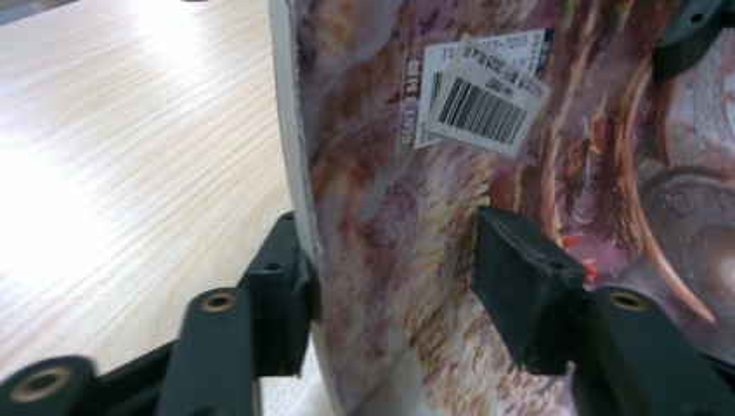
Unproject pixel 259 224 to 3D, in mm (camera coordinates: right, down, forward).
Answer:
(-50, 8, 173)

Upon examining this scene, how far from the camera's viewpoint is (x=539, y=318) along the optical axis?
0.07m

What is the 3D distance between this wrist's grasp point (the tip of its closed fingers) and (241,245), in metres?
0.08

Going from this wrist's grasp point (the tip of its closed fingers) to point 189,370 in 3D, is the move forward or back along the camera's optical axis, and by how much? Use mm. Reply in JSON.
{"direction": "back", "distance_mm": 63}

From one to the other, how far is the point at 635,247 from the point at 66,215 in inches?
9.88

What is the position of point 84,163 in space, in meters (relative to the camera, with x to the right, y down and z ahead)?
(-0.152, -0.024, 0.200)

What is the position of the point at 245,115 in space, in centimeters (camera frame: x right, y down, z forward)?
(-7.5, -5.7, 22.9)

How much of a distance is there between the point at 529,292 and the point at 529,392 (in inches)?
2.69

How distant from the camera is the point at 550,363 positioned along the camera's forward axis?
71 mm

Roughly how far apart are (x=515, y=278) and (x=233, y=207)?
0.466 ft

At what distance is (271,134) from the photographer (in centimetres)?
21.7

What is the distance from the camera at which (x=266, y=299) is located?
6.8cm

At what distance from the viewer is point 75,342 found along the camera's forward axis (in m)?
0.14

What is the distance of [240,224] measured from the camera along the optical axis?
0.17 metres

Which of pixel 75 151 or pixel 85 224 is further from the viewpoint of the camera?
pixel 75 151

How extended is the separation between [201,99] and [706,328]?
0.907 ft

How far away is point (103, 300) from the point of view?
5.85 inches

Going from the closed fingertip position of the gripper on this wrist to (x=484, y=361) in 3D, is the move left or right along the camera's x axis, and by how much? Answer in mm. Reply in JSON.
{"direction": "right", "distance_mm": 29}

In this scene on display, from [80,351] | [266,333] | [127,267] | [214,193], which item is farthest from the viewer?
[214,193]

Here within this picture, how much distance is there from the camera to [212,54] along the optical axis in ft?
0.92

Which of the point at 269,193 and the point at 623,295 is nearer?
the point at 623,295

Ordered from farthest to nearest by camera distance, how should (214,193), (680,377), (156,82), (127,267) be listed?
(156,82) → (214,193) → (127,267) → (680,377)

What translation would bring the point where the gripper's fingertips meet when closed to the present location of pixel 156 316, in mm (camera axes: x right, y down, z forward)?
(-91, 34, 31)

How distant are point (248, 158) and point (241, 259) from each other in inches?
2.57

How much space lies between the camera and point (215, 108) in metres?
0.23

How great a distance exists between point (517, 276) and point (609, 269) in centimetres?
9.7

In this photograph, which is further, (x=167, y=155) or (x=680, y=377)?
(x=167, y=155)
